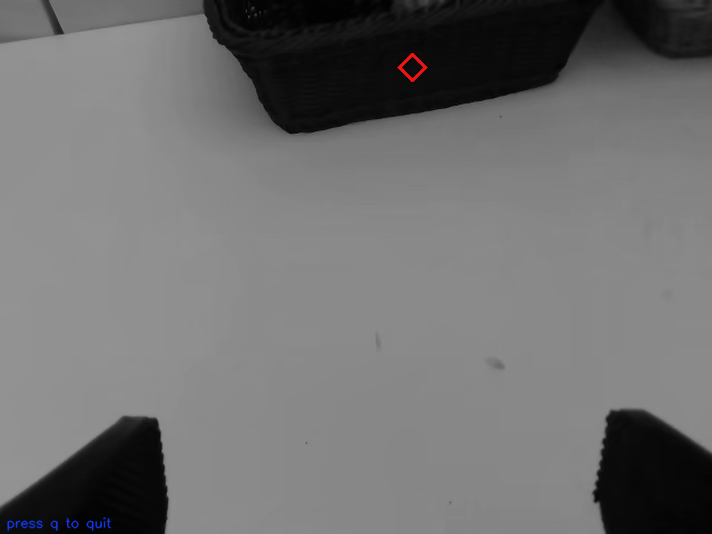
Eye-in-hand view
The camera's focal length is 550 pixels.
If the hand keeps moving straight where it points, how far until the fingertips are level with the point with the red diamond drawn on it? 39.8 centimeters
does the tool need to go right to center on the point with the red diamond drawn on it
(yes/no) yes
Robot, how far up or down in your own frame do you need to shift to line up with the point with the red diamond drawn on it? up: 4.4 centimeters
